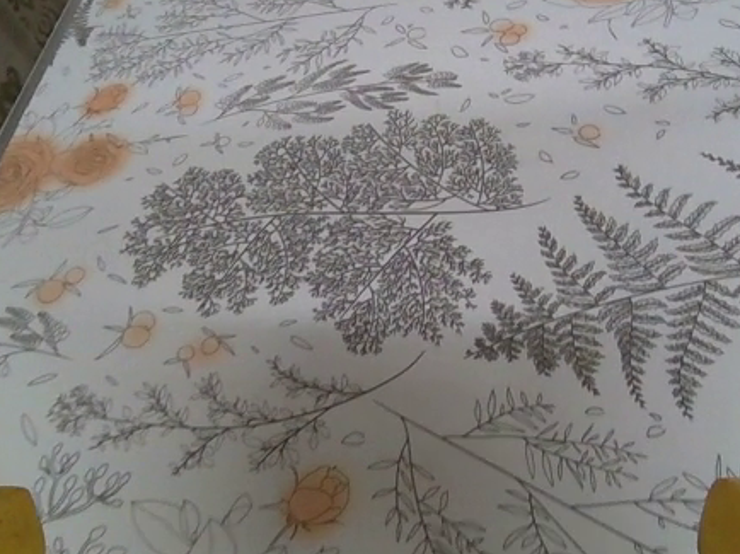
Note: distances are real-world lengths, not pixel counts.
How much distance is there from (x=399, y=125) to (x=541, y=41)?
0.233ft

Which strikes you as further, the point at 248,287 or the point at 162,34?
the point at 162,34

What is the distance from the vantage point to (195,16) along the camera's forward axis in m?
0.337

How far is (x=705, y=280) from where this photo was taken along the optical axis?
0.210 metres

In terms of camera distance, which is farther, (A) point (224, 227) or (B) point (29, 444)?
(A) point (224, 227)

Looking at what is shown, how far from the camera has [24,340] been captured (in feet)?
0.819

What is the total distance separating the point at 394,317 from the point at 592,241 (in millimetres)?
71

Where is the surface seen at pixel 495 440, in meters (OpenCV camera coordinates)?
(0.037, 0.048, 0.196)

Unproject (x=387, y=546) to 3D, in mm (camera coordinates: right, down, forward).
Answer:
(5, 76, 187)

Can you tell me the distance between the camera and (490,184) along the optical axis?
9.63 inches

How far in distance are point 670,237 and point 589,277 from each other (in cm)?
3.0

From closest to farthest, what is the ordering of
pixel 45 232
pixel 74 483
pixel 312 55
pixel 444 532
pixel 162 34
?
pixel 444 532 → pixel 74 483 → pixel 45 232 → pixel 312 55 → pixel 162 34

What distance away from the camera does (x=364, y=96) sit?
282mm

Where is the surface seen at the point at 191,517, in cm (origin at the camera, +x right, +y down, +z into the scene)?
(-5.4, 7.3, 20.2)

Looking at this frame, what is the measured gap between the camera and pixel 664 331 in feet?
0.668

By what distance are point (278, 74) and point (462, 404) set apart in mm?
177

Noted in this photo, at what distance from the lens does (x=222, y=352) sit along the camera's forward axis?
0.754 ft

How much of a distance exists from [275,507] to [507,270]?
0.106m

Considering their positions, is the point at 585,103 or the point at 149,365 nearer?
the point at 149,365

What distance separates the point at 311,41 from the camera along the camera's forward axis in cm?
30.8

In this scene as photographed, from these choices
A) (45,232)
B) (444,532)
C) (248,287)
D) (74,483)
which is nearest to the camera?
(444,532)

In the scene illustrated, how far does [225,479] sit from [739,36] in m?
0.251

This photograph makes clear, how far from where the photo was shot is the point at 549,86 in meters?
0.264
